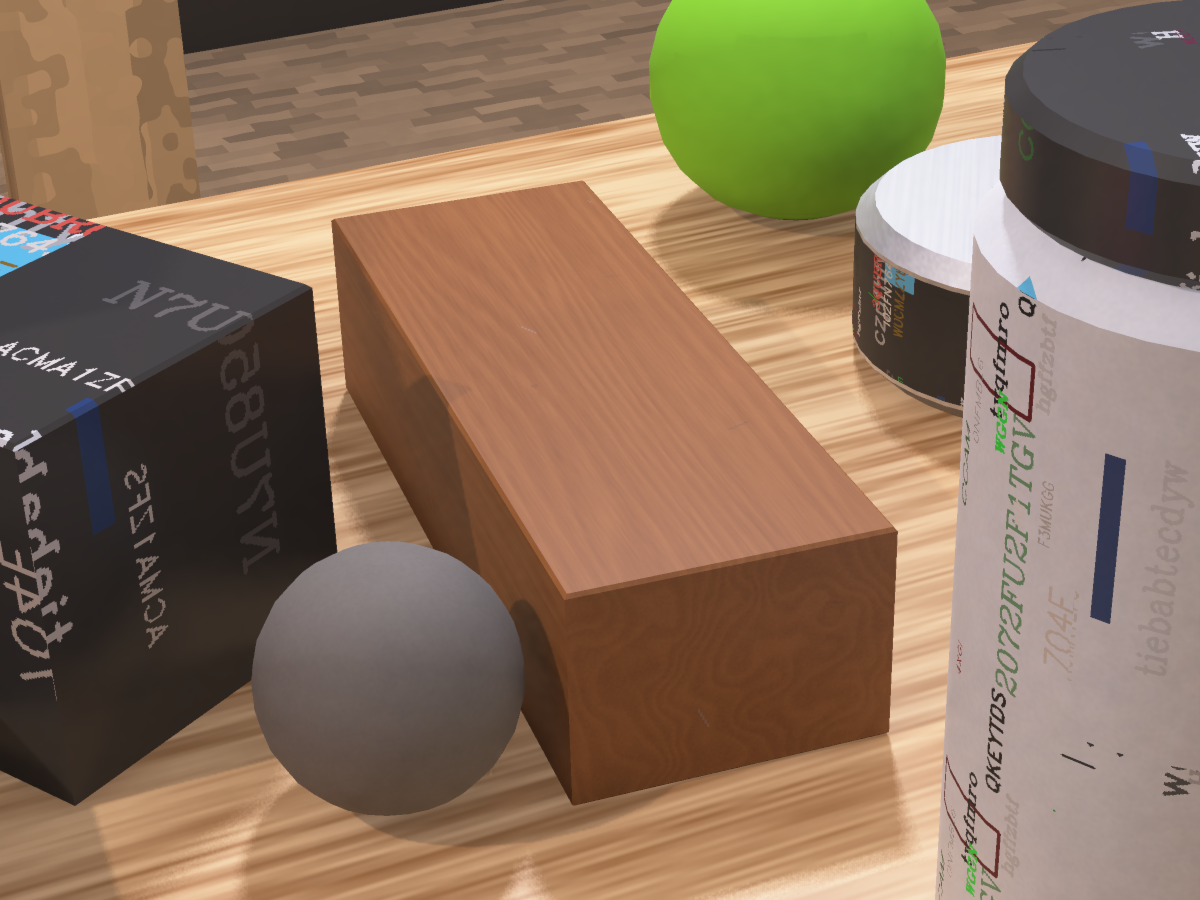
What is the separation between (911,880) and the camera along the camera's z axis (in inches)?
13.74

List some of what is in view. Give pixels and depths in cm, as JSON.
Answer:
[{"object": "ball", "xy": [388, 678], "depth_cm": 34.1}]

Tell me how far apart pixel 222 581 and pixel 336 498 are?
0.234ft

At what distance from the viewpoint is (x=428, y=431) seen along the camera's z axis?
1.380 feet

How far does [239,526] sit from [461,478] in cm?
4.0

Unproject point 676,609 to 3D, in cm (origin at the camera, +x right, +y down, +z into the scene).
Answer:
(1.2, 2.5, 35.5)

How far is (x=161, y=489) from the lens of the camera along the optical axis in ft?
1.203

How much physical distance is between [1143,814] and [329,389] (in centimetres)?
25.4

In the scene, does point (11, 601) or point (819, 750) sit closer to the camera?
point (11, 601)

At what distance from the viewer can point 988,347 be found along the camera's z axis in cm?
27.6

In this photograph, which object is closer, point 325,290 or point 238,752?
point 238,752

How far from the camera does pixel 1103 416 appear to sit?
26.1cm

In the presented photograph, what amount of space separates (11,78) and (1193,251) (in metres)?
1.695

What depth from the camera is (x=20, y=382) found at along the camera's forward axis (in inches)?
13.99

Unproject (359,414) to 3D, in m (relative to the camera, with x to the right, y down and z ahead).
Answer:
(-0.051, -0.007, 0.485)

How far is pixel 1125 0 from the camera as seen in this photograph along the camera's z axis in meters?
2.904

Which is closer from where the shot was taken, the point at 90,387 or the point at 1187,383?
the point at 1187,383

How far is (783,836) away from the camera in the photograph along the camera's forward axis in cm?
35.9
